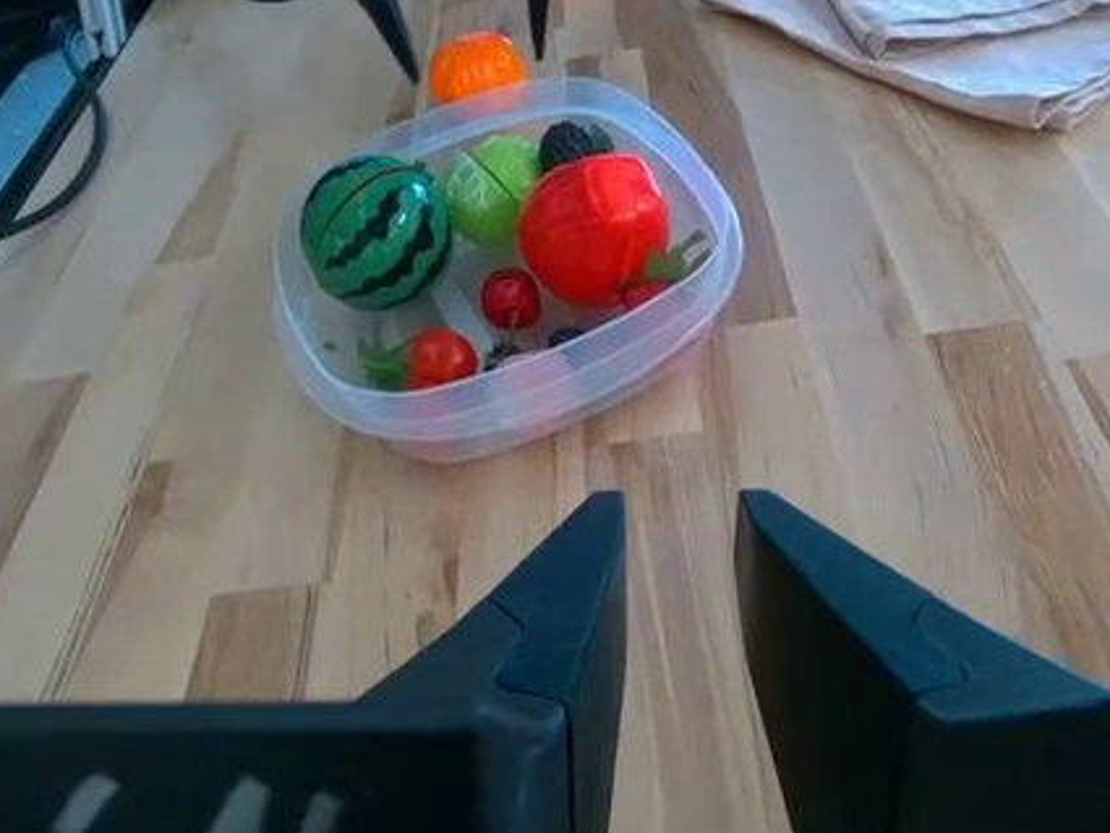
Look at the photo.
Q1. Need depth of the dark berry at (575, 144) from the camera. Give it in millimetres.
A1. I'd estimate 330 mm.

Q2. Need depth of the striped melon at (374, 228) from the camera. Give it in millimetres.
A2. I'd estimate 304 mm.

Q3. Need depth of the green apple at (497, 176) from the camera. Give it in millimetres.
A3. I'd estimate 331 mm.

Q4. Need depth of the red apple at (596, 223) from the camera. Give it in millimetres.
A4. I'd estimate 300 mm.

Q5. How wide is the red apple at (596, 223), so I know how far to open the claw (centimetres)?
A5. Best guess: 5.7 cm.

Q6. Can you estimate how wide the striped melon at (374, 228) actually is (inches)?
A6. I'd say 2.2 in.

